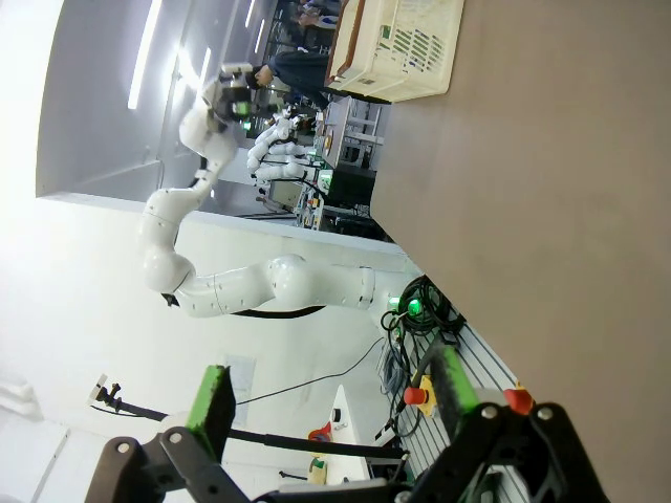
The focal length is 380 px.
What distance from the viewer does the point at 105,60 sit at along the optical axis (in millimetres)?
1974

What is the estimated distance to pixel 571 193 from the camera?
0.341m

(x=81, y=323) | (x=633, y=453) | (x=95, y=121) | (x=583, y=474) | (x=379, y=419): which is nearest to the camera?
(x=583, y=474)

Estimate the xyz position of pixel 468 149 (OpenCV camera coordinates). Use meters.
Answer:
(0.219, -0.179, 0.580)

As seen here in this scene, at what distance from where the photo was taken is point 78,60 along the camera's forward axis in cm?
165.1

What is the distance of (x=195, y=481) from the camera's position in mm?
81

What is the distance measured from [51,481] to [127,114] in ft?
9.074

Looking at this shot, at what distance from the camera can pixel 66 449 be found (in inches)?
74.68

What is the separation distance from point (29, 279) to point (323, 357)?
1810mm

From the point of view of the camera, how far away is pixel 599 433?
25.0cm

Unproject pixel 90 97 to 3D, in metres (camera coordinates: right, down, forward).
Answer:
(-1.598, -1.048, 1.951)

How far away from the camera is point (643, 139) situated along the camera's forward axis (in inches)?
9.63

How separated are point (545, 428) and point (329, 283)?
2.796 ft

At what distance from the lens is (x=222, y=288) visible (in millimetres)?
880

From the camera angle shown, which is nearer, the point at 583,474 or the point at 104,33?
the point at 583,474

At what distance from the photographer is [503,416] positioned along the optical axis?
0.098 m

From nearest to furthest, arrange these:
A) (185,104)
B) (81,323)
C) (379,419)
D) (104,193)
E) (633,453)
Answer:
1. (633,453)
2. (379,419)
3. (81,323)
4. (104,193)
5. (185,104)

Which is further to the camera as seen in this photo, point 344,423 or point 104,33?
point 104,33

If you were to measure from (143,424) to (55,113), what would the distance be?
6.500 ft

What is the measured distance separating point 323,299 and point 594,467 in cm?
75.7

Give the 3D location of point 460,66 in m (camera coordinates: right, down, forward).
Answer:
(0.237, -0.361, 0.623)

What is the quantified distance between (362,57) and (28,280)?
2195mm

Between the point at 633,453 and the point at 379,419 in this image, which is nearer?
the point at 633,453
